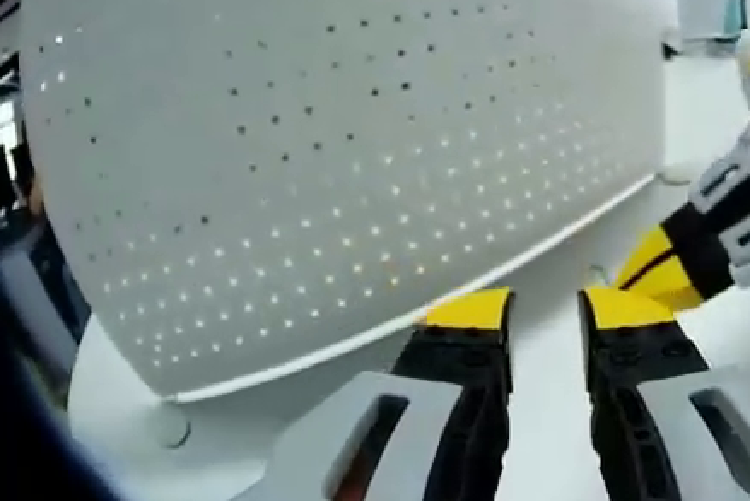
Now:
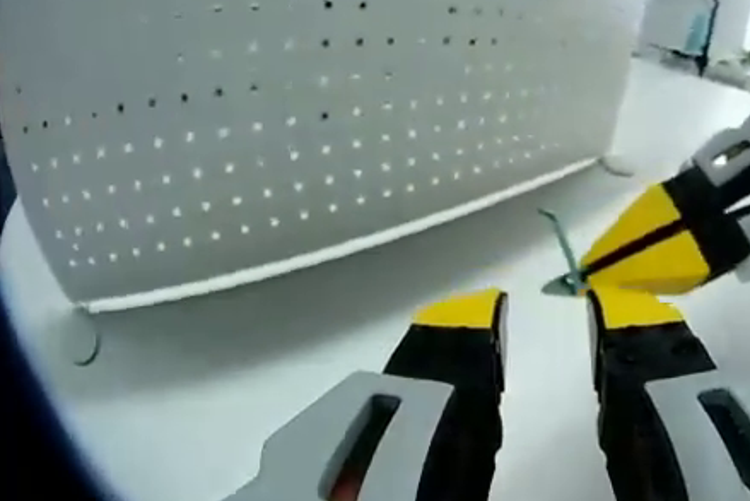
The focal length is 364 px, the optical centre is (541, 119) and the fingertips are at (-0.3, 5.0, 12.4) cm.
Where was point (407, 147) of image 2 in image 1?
[455, 213]
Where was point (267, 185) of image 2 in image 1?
[327, 272]
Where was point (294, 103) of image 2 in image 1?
[335, 195]
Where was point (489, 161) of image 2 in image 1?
[541, 205]
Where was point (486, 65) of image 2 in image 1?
[512, 117]
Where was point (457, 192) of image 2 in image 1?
[515, 242]
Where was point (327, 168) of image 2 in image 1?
[381, 246]
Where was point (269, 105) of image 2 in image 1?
[312, 201]
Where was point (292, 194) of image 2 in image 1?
[353, 275]
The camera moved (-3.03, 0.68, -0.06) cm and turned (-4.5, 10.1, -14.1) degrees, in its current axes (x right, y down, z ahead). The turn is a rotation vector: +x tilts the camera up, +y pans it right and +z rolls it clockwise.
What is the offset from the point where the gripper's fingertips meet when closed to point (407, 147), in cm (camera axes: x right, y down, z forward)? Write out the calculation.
In image 1: (455, 213)
Lens distortion: small
Corrected for the turn = (455, 213) rotated by (4.5, -10.1, 14.1) degrees = (368, 155)
Parallax in x = 368 - 407 = -39 px
Pixels from centre = 368 - 541 = -173 px
Depth = (focal length · move right - pixels from centre · move ahead) / parallax = (364 · (-3.03) - (-173) · (-0.06)) / (-39) = (-1102.92 - 10.38) / (-39) = -1113.3 / (-39) = 28.5 cm
Right of the camera ≈ -11.0 cm
Down from the camera ≈ 2.4 cm
Offset = (right, down, depth) - fingertips = (-11.0, 2.4, 28.5) - (-0.3, 5.0, 12.4) = (-10.7, -2.6, 16.1) cm
Between the fingers? no
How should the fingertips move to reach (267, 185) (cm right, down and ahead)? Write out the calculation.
In image 1: (327, 272)
Lens distortion: too large to triangulate
Estimated depth ≈ 20.2 cm
Right of the camera ≈ -19.5 cm
Down from the camera ≈ 4.7 cm
Offset = (right, down, depth) - fingertips = (-19.5, 4.7, 20.2) - (-0.3, 5.0, 12.4) = (-19.2, -0.3, 7.8) cm
Between the fingers? no
